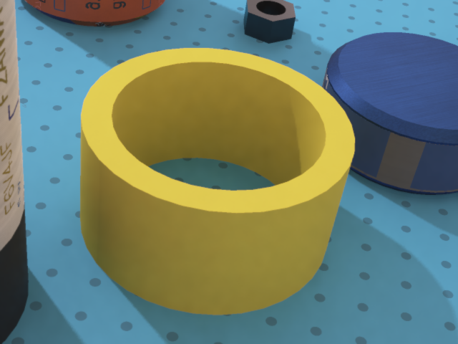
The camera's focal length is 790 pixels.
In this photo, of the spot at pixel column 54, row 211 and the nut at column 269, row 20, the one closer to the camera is the spot at pixel column 54, row 211.
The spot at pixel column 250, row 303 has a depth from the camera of 272 millimetres.
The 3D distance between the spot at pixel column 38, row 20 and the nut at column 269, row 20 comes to 120 millimetres.
